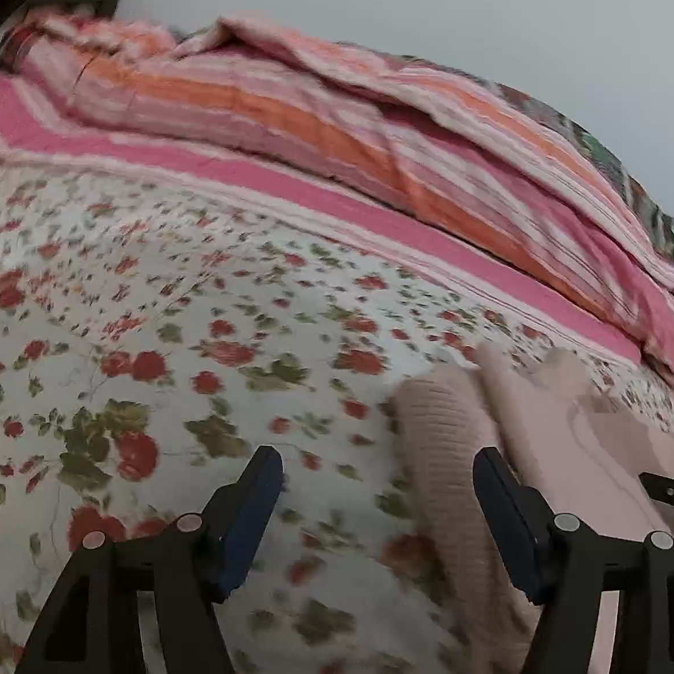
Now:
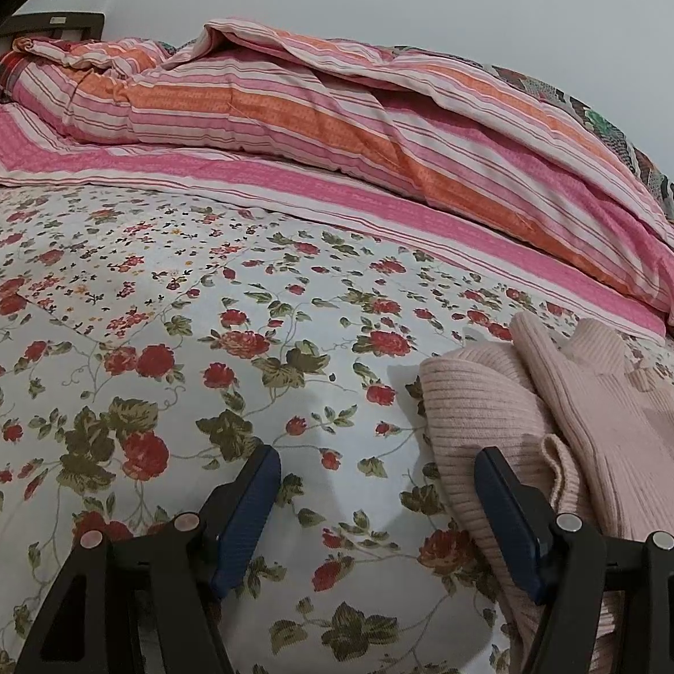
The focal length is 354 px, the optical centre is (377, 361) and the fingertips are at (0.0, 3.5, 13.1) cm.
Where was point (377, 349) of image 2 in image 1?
[354, 367]
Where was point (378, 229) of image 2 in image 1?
[365, 243]
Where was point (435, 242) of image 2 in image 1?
[419, 259]
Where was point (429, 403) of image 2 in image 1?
[401, 418]
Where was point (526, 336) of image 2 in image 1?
[490, 365]
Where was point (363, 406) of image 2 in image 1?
[340, 418]
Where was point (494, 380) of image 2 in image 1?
[460, 401]
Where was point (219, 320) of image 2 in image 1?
[208, 330]
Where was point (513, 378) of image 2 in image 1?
[475, 403]
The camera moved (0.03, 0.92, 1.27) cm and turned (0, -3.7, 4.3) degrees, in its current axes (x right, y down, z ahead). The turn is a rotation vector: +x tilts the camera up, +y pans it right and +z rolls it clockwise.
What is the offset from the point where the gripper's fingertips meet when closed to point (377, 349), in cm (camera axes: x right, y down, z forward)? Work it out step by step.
In image 1: (354, 367)
Lens distortion: small
Without the rotation = (354, 367) rotated by (0, 3.7, -4.3) degrees = (377, 368)
Parallax in y = 368 - 349 = 19 px
Pixels from centre = 368 - 361 = 7 px
Depth = (focal length * move down - pixels from centre * move ahead) / parallax = (354 * 0.92 - 7 * 1.27) / 19 = (325.68 - 8.89) / 19 = 316.79 / 19 = 16.7 cm
Right of the camera = (x - centre x) * depth / focal length = (377 - 377) * 16.7 / 354 = 0.0 cm
Down from the camera = (y - centre y) * depth / focal length = (349 - 361) * 16.7 / 354 = -0.6 cm
Offset = (right, down, depth) - fingertips = (0.0, -0.6, 16.7) - (0.0, 3.5, 13.1) = (0.0, -4.1, 3.6) cm
Is that point where the fingertips would close? no
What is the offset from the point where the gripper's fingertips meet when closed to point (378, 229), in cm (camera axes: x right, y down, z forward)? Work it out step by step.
In image 1: (365, 243)
Lens distortion: too large to triangulate
Depth by eye: about 30.8 cm
Right of the camera: about 0.2 cm
Down from the camera: about -12.1 cm
Offset = (right, down, depth) - fingertips = (0.2, -12.1, 30.8) - (0.0, 3.5, 13.1) = (0.2, -15.6, 17.7) cm
Is that point where the fingertips would close? no
